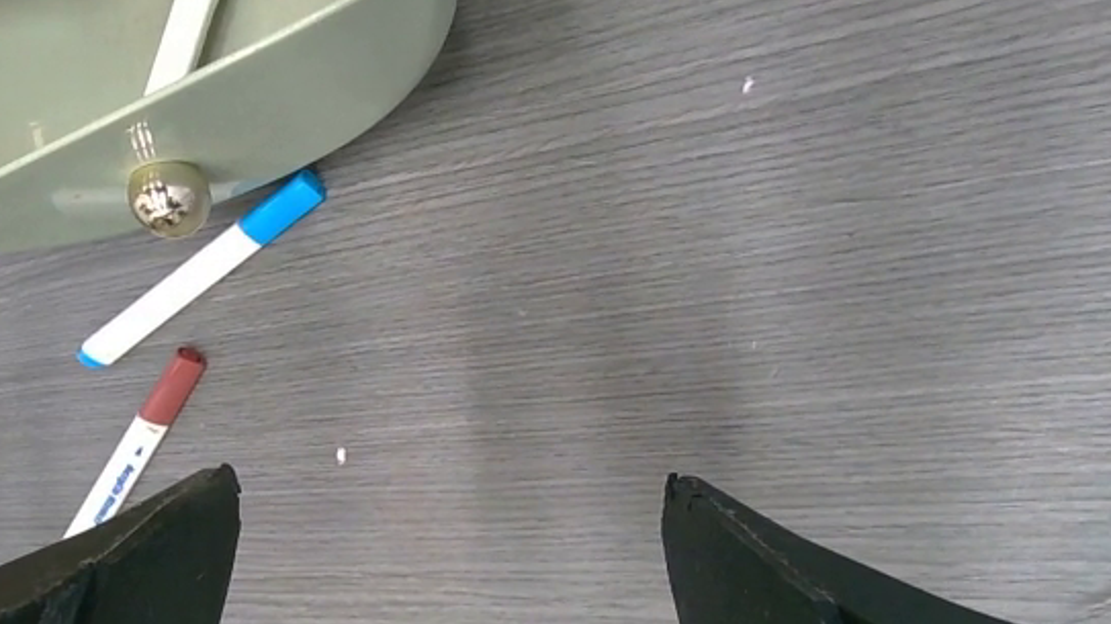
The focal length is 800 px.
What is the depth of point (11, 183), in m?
0.212
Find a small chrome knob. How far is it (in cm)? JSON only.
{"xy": [166, 193], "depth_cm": 22.4}
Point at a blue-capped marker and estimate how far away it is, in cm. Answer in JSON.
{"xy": [299, 195], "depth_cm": 27.0}
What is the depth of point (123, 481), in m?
0.313
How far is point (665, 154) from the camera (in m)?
0.233
